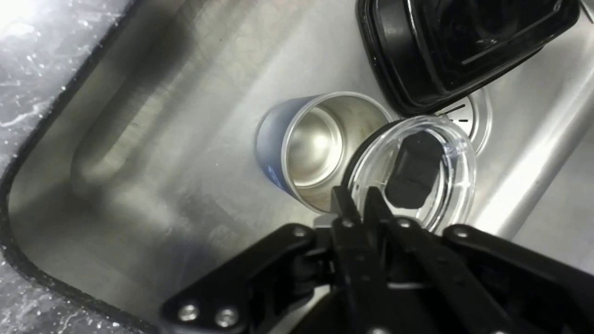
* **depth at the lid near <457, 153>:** 0.200 metres
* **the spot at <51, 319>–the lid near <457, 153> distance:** 0.236 metres
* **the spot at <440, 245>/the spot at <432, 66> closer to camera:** the spot at <440, 245>
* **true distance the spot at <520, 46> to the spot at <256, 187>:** 0.297 metres
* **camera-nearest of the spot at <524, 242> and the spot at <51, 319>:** the spot at <51, 319>
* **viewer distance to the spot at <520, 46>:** 0.339 metres
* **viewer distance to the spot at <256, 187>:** 0.334 metres
